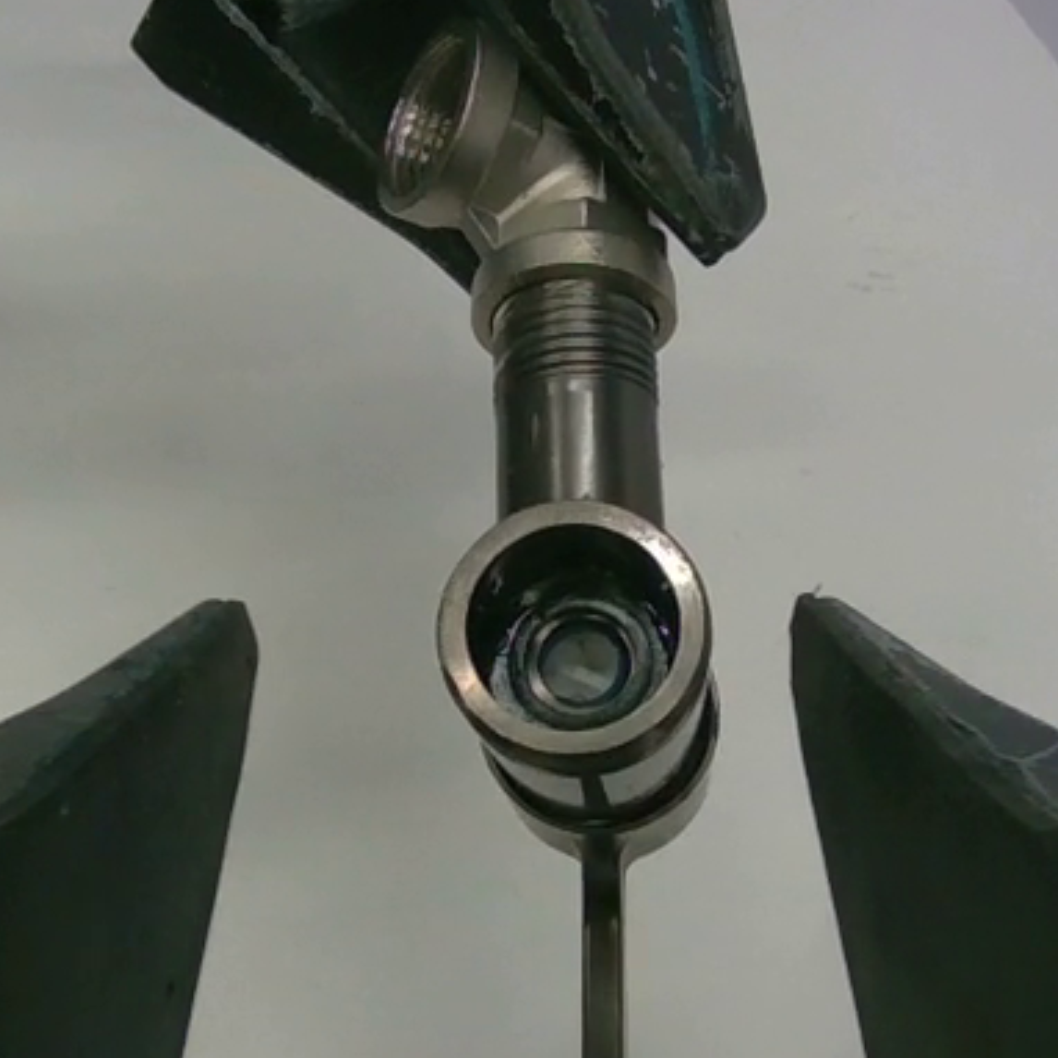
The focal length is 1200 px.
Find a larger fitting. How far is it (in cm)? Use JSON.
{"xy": [574, 605], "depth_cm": 11.9}
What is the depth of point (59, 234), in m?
0.360
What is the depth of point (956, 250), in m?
0.531
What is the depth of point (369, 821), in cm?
29.5
